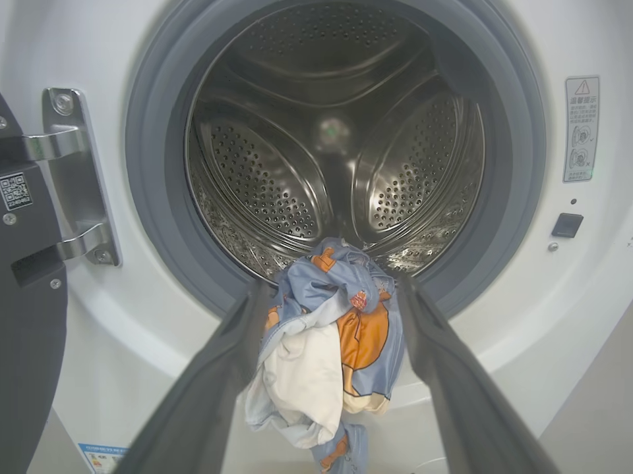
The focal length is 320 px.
The distance between the lens and pixel 132,361 is thirty-two centimetres.
The distance from the camera to pixel 386,407 is thirty centimetres.
Pixel 523,236 lies at a distance from pixel 490,33 of about seventeen centimetres.
Between pixel 136,70 and pixel 523,236, the lens is nearest to pixel 136,70.
Pixel 490,33 has a depth from the camera of nineteen centimetres.
The camera sees pixel 153,230 at a depth of twenty-seven centimetres.
From the lens, pixel 25,219 is about twenty-one centimetres away.
The real-world distance between pixel 386,407 and pixel 153,230 is approximately twenty-six centimetres.
